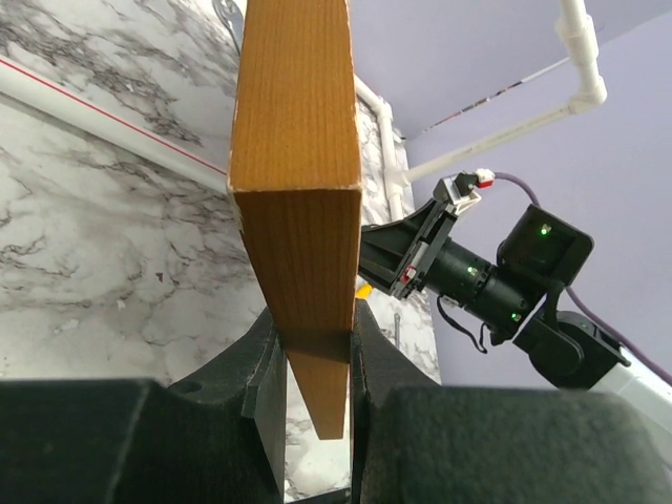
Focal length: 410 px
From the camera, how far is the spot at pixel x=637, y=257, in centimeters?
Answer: 68.7 cm.
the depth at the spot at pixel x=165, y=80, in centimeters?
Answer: 45.1 cm.
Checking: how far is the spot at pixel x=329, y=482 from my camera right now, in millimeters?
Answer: 478 mm.
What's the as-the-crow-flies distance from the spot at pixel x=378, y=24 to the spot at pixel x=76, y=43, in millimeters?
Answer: 532 mm.
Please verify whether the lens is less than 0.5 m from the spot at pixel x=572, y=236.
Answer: Yes.
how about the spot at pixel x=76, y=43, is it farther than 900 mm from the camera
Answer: No.
